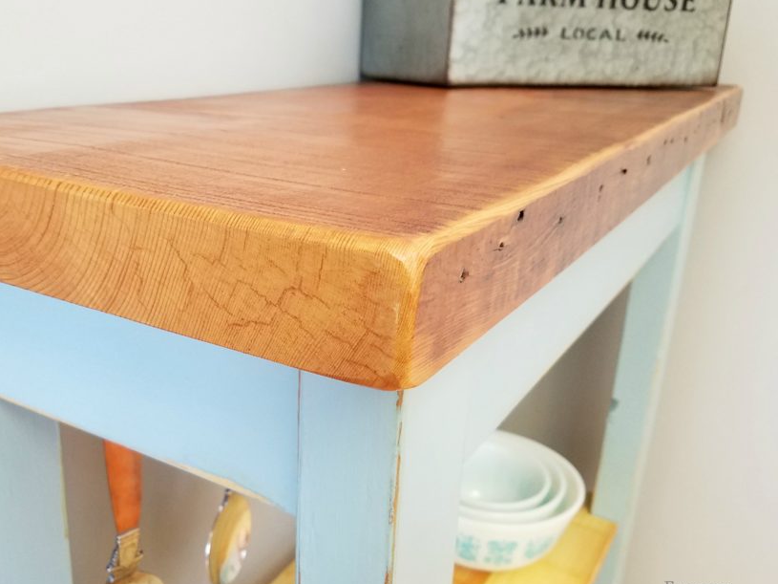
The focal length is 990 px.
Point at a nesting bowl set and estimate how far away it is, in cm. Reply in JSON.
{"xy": [515, 503], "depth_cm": 115.1}
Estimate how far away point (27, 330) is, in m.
0.653
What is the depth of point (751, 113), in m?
1.172
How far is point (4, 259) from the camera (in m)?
0.557
